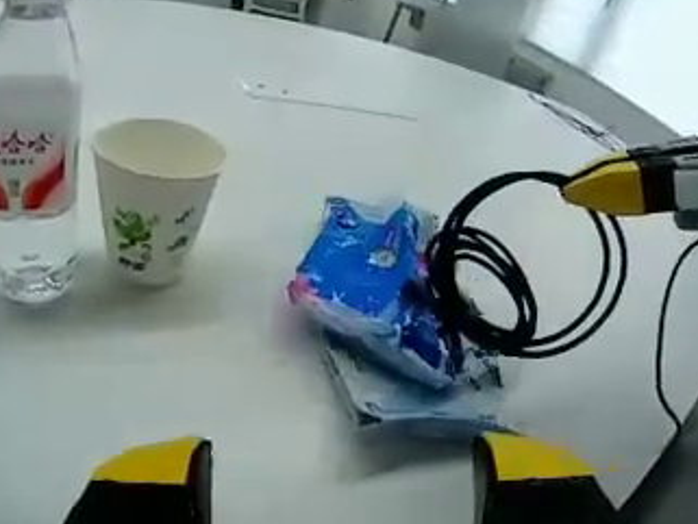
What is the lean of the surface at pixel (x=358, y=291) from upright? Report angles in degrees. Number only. 78
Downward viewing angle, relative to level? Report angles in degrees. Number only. 35
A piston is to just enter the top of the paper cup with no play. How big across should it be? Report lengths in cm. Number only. 6.0
